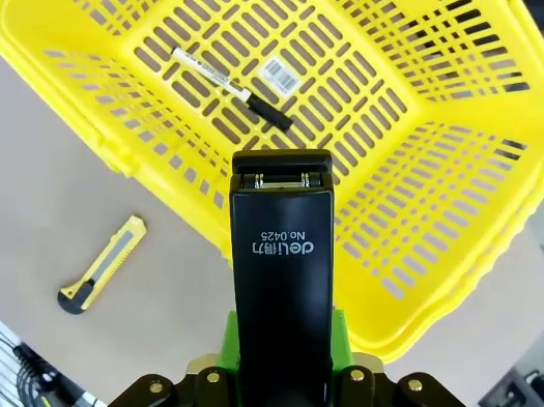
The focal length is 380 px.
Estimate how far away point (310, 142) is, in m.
0.382
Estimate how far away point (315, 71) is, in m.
0.364
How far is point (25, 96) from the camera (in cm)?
31.6
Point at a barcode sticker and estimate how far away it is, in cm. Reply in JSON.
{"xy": [276, 73], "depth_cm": 35.6}
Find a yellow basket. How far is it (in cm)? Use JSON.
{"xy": [432, 91], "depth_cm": 35.2}
